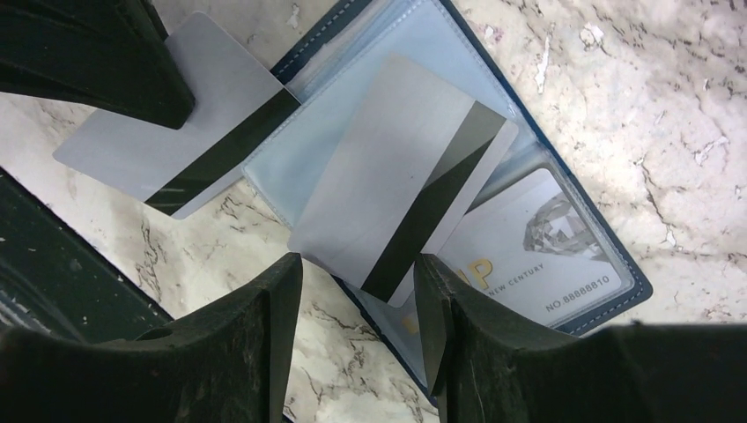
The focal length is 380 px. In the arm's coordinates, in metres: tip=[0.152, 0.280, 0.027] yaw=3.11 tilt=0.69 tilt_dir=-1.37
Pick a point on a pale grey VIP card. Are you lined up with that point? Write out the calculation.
Pale grey VIP card: pixel (172, 166)
Where the gripper would land if lowered vertically: (360, 258)
Error right in the image ≈ -0.075 m
Error up in the image ≈ 0.036 m
Image right, in the arm's axes = (cos(yaw), sin(yaw)) = (cos(3.11), sin(3.11)) = (-1.000, 0.032)
Image up, in the arm's axes = (-sin(yaw), cos(yaw)) = (-0.032, -1.000)
Move = error right × image right + error up × image up = -0.075 × (-1.000, 0.032) + 0.036 × (-0.032, -1.000) = (0.074, -0.038) m
New position = tip + move = (0.152, 0.280) + (0.074, -0.038) = (0.226, 0.242) m
Distance to move = √(0.074² + (-0.038)²) = 0.083 m
Lined up (within 0.02 m)? 0.083 ≥ 0.02, so no
